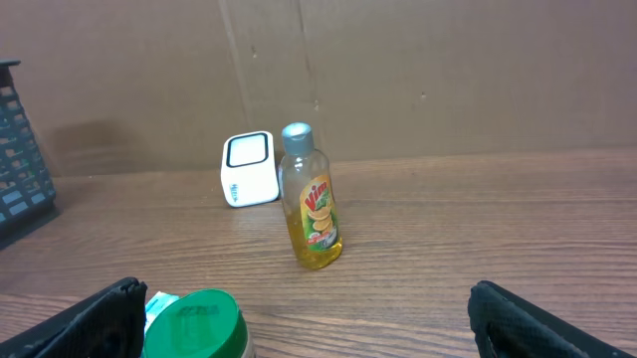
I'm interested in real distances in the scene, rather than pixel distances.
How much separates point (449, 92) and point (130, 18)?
0.607 metres

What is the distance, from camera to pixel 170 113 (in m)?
0.690

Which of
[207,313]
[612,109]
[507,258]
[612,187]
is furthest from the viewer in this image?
[612,109]

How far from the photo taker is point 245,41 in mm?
582

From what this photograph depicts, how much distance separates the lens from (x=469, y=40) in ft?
1.628

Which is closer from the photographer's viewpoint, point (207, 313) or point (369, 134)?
point (207, 313)

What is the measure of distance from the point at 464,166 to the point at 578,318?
305mm

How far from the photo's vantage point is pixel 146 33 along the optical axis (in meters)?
0.621

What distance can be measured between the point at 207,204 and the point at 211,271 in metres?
0.189

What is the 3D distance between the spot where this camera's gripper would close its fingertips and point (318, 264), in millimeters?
280

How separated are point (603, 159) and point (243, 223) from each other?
55.4 cm

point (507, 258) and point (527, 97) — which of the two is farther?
point (527, 97)

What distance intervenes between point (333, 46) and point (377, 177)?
0.775 ft

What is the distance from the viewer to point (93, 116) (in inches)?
29.37

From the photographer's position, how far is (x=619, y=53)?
18.10 inches

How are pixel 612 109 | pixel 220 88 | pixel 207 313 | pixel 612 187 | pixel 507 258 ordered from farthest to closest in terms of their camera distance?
pixel 220 88
pixel 612 109
pixel 612 187
pixel 507 258
pixel 207 313

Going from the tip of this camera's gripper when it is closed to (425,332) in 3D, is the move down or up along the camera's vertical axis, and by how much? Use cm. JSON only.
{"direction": "down", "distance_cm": 9.9}

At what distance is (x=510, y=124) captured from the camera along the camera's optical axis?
0.536 m

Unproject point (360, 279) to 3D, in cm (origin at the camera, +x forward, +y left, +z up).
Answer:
(34.6, -4.9, -11.0)

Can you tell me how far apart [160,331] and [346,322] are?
0.160 m

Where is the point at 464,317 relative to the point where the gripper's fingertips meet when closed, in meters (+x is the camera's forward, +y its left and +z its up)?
(0.189, -0.132, -0.089)

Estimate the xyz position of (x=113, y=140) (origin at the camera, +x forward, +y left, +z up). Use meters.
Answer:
(0.762, 0.479, 0.088)

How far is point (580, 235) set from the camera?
1.151ft

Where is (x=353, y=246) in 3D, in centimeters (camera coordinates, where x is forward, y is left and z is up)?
(39.8, -4.7, -8.4)

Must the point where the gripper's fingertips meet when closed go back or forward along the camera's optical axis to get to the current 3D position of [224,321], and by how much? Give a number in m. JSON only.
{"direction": "forward", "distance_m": 0.125}

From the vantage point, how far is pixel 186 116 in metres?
0.684

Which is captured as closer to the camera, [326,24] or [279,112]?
[326,24]
